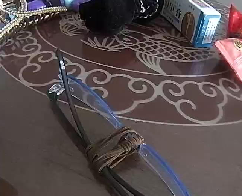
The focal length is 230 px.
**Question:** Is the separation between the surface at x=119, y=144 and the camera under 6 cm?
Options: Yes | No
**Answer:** No

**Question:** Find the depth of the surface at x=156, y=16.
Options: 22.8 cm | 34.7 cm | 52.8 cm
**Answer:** 22.8 cm

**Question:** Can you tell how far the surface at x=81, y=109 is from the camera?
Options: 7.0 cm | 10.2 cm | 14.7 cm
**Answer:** 14.7 cm

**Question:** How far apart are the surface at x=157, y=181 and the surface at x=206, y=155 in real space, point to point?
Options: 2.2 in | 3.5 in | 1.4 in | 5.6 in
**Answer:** 1.4 in

